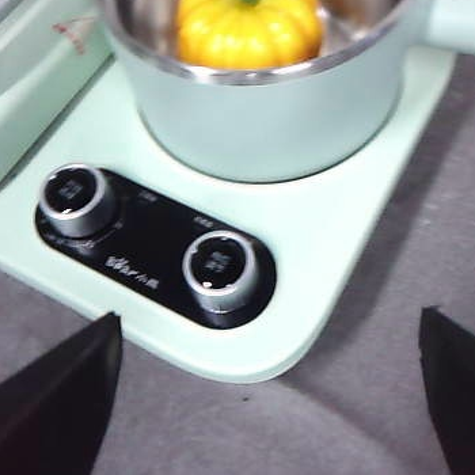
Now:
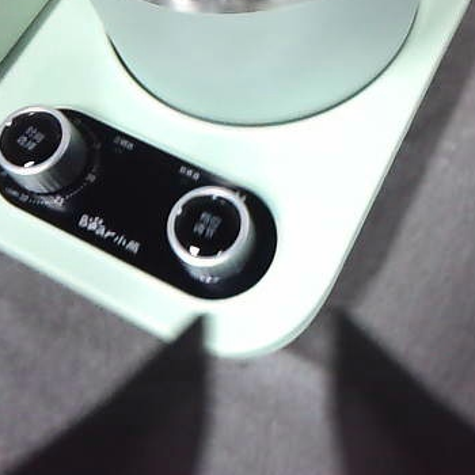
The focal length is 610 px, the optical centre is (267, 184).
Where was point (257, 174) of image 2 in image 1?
[260, 223]
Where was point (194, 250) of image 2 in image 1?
[207, 284]
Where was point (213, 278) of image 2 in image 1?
[221, 311]
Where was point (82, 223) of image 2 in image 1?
[108, 263]
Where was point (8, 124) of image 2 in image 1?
[52, 177]
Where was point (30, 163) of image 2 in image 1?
[68, 210]
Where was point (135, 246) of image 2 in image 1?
[154, 283]
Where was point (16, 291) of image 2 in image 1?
[44, 330]
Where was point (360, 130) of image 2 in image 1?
[350, 188]
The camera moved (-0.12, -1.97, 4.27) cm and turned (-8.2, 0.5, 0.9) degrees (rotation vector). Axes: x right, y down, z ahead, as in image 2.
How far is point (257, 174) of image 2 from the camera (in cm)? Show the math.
In image 1: (260, 223)
Lens distortion: small
Corrected for the turn = (260, 223) rotated by (8.2, -0.5, -0.9) degrees = (255, 136)
Disparity in y = 136 - 174 = -38 px
Pixels from centre = 136 - 184 = -48 px
Depth = (focal length × move down - pixels from centre × move ahead) / disparity = (610 × (-1.97) - (-48) × 4.27) / (-38) = (-1201.7 - (-204.96)) / (-38) = -996.74 / (-38) = 26.2 cm
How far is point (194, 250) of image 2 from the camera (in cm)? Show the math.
In image 1: (207, 284)
Lens distortion: small
Corrected for the turn = (207, 284) rotated by (8.2, -0.5, -0.9) degrees = (203, 197)
Disparity in y = 197 - 250 = -53 px
Pixels from centre = 197 - 184 = 13 px
Depth = (focal length × move down - pixels from centre × move ahead) / disparity = (610 × (-1.97) - 13 × 4.27) / (-53) = (-1201.7 - 55.51) / (-53) = -1257.21 / (-53) = 23.7 cm
